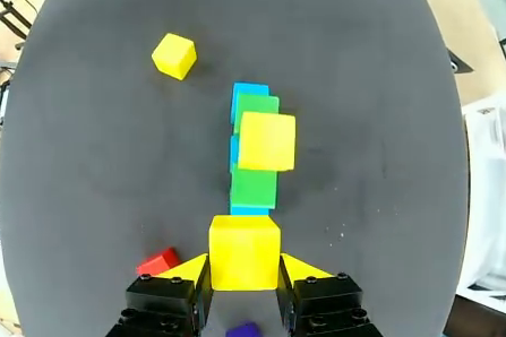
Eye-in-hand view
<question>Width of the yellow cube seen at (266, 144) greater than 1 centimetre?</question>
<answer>Yes</answer>
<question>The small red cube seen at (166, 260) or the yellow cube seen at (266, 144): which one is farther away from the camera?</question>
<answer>small red cube</answer>
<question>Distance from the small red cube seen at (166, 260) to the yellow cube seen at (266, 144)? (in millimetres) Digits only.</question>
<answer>130</answer>
